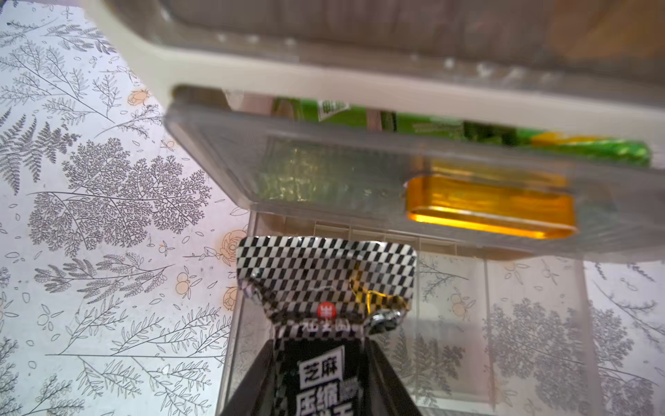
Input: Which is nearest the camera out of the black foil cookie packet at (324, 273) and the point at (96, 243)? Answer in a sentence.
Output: The black foil cookie packet at (324, 273) and the point at (96, 243) differ in depth, and the closer of them is the black foil cookie packet at (324, 273).
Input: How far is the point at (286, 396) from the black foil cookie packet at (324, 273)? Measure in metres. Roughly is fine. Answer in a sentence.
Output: Between the point at (286, 396) and the black foil cookie packet at (324, 273), the distance is 0.04 m.
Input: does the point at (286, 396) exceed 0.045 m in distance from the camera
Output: Yes
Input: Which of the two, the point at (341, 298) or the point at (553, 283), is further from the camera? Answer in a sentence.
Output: Of the point at (341, 298) and the point at (553, 283), the one farther from the camera is the point at (553, 283).
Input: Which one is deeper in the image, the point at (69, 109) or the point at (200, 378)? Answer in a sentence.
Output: Ranking the point at (200, 378) and the point at (69, 109) by depth, the farther comes out as the point at (69, 109).
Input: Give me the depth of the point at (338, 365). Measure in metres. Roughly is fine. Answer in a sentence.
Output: The point at (338, 365) lies at roughly 0.08 m from the camera.
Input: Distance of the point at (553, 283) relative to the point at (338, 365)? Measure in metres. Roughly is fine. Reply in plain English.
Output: Straight-line distance, the point at (338, 365) to the point at (553, 283): 0.21 m.
